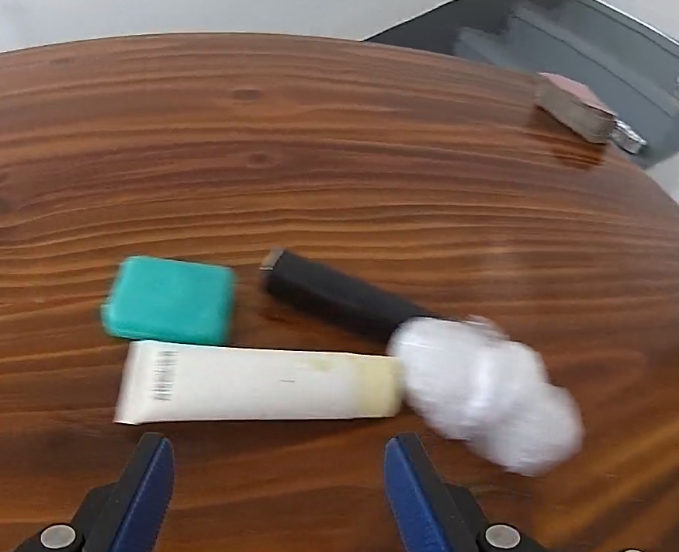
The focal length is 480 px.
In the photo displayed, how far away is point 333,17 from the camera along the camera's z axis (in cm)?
160.5

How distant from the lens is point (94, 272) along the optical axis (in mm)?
208

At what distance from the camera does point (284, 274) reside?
207 millimetres

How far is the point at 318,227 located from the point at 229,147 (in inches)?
3.92

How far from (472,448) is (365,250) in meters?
0.122

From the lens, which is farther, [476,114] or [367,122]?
[476,114]

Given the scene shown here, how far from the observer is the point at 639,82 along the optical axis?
1.185m

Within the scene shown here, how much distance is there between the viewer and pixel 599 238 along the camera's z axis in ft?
1.119

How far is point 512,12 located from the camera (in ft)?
5.590

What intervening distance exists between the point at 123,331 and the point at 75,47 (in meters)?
0.449

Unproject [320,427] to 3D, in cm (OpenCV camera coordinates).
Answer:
(-0.7, 5.7, 17.5)

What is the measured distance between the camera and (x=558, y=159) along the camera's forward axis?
43.9 centimetres

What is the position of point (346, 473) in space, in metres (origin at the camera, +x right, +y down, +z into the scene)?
(0.004, 0.071, 0.163)

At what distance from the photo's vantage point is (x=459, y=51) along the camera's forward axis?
176.4 cm

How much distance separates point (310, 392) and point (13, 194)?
0.222 m

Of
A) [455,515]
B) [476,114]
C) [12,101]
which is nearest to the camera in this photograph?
[455,515]

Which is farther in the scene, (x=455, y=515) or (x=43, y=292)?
(x=43, y=292)

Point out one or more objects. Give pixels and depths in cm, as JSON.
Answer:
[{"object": "brown wooden table", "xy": [205, 152], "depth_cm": 30.3}, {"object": "white plastic tube", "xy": [255, 394], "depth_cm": 16.0}]
